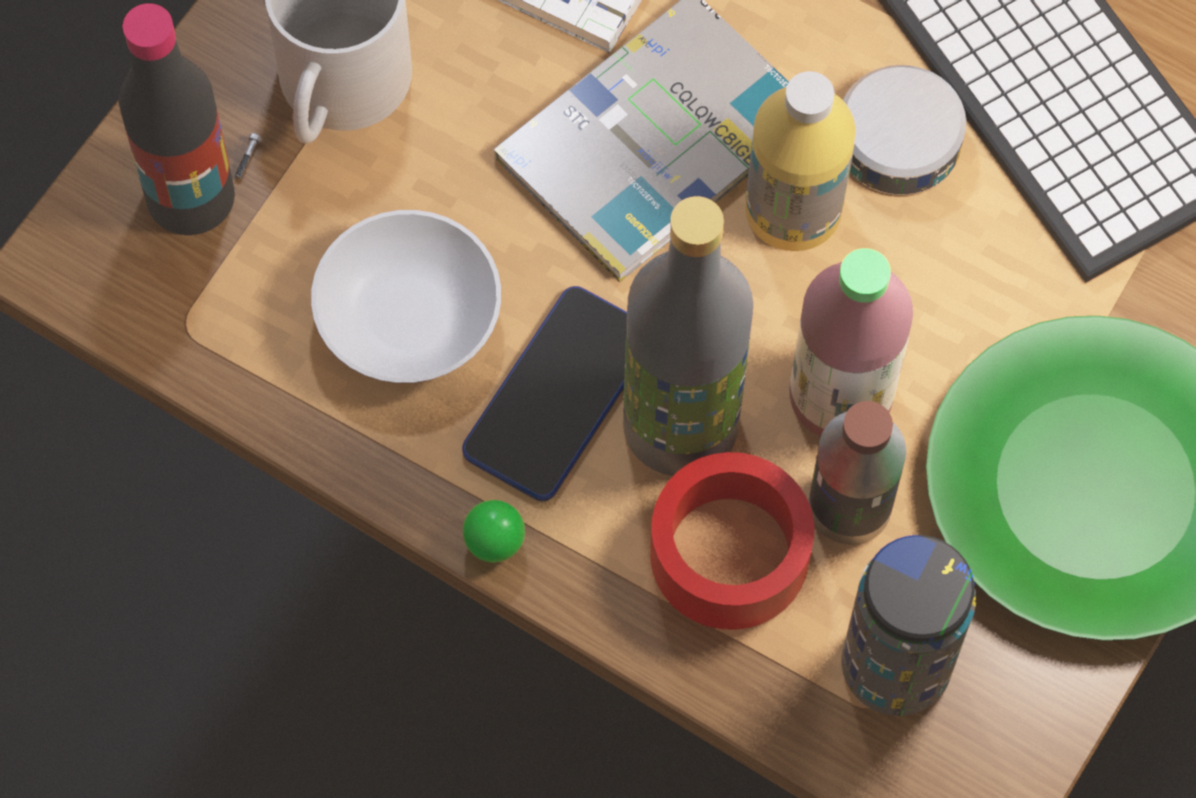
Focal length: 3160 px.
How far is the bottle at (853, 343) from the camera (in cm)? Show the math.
Real size ≈ 6.6 cm
Opposite edges: (798, 334), (904, 352)
Apparent size = √((904 - 798)² + (352 - 334)²) = 108 px
Distance from the camera = focal length · real size / apparent size = 3160 · 6.6 / 108 = 193.1 cm
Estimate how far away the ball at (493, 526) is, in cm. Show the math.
Real size ≈ 3.9 cm
Opposite edges: (493, 500), (493, 562)
Apparent size = 562 - 500 = 62 px
Distance from the camera = focal length · real size / apparent size = 3160 · 3.9 / 62 = 198.8 cm
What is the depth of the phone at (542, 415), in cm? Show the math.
Real size ≈ 14.3 cm
Opposite edges: (501, 480), (614, 306)
Apparent size = √((614 - 501)² + (480 - 306)²) = 207 px
Distance from the camera = focal length · real size / apparent size = 3160 · 14.3 / 207 = 218.3 cm
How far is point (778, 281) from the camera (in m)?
2.110
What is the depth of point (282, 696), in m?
2.947
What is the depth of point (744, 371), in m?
1.958
